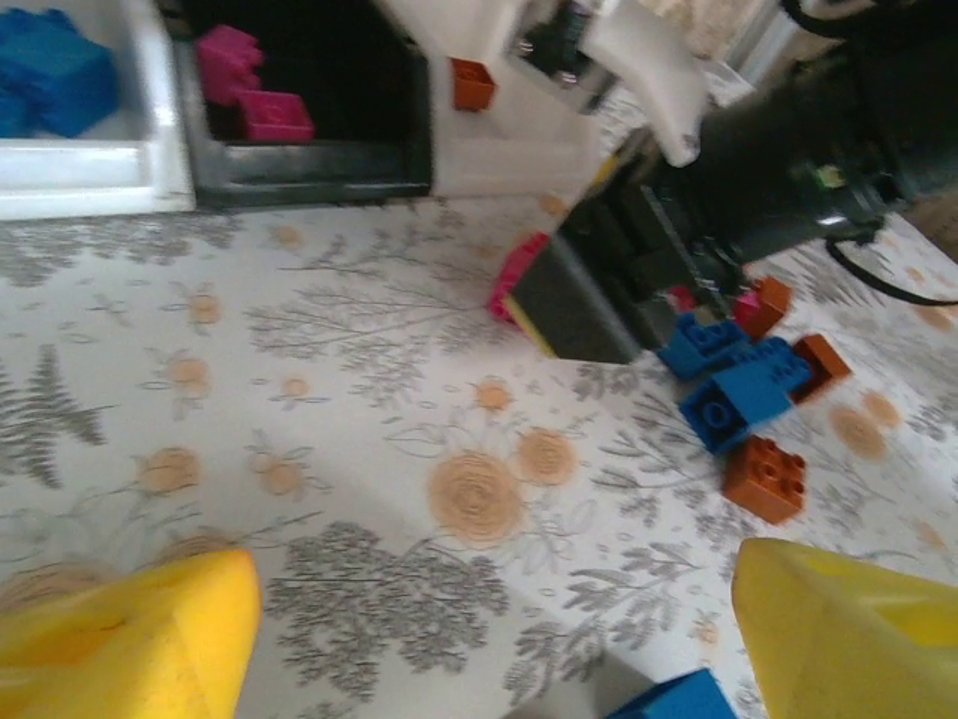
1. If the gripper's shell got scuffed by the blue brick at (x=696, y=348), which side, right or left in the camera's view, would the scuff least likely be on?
Left
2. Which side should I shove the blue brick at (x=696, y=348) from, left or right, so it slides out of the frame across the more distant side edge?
Right
